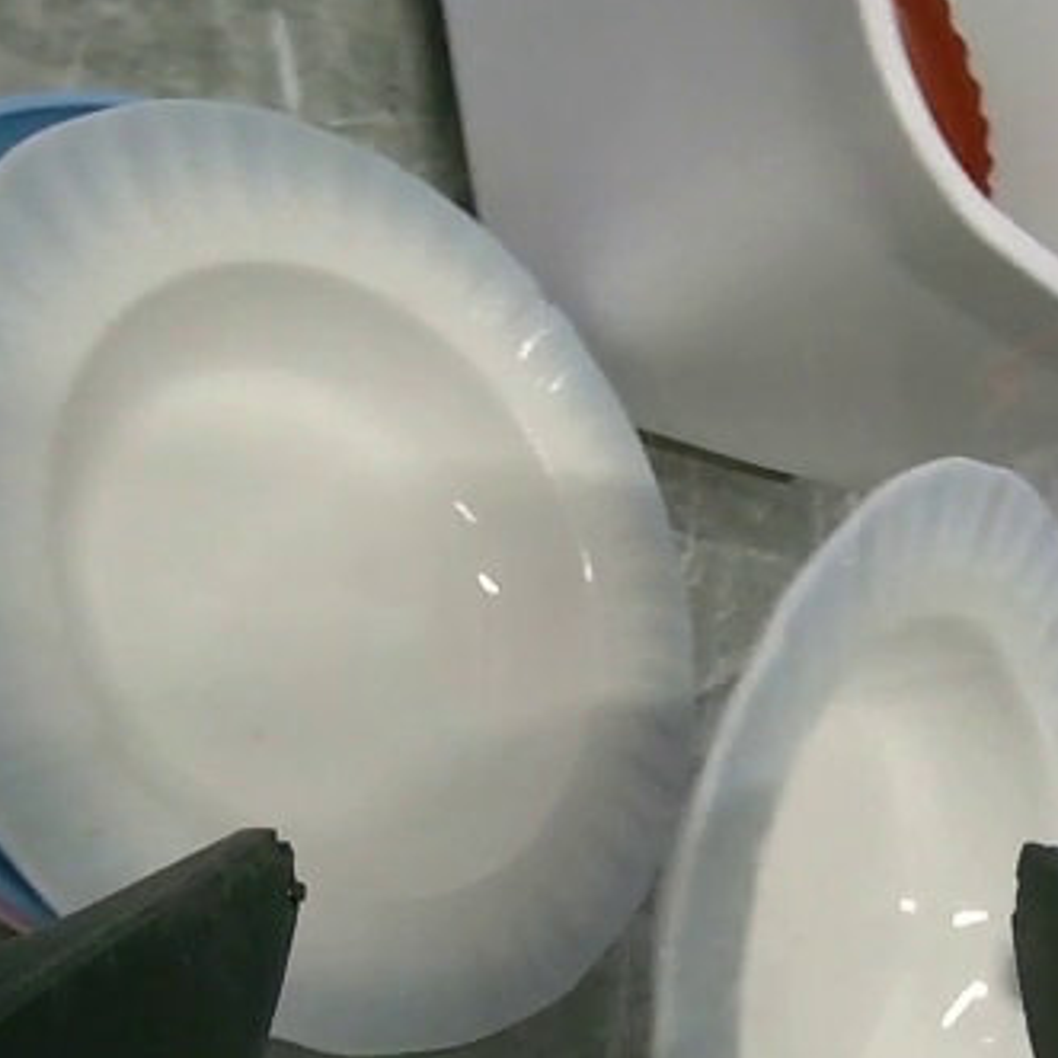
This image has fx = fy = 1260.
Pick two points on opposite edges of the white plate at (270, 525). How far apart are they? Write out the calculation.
Real size: about 19.9 cm
Edges: (95, 117), (465, 1040)
Apparent size = sqrt((465 - 95)^2 + (1040 - 117)^2) = 994 px
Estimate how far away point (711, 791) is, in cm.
16.6
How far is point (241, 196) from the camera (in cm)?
26.7
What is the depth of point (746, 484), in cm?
49.0
